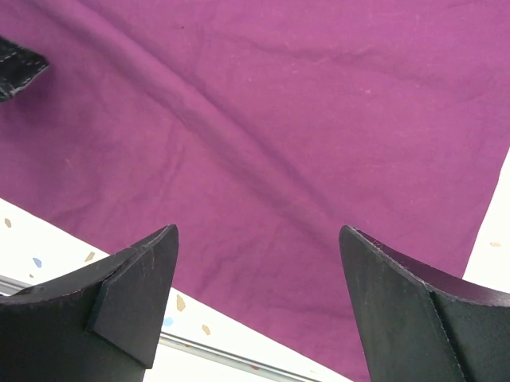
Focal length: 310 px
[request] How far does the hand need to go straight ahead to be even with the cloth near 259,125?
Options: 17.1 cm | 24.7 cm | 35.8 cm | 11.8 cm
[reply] 17.1 cm
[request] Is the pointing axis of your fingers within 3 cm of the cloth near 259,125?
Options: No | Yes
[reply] No
